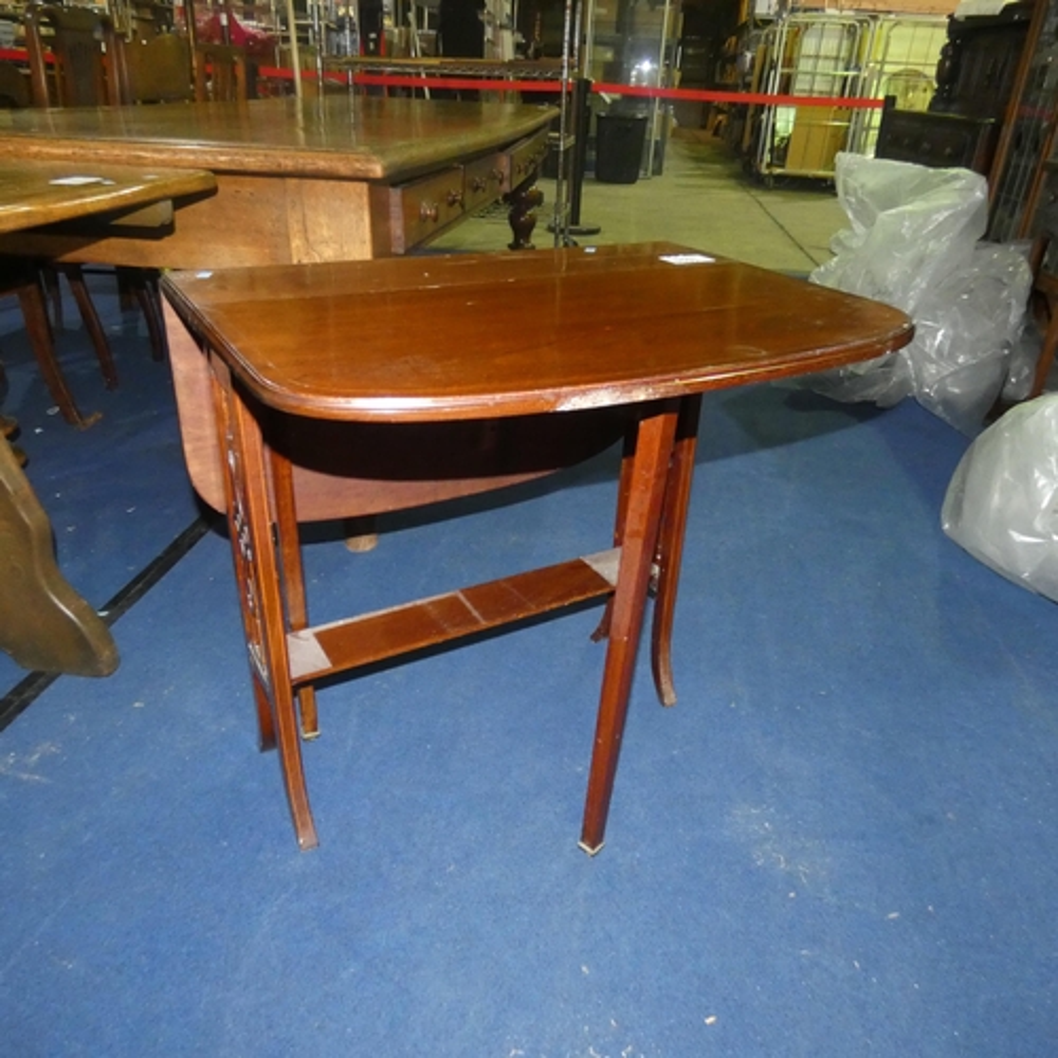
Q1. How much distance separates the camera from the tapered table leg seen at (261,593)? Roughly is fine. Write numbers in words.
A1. One hundred forty centimetres.

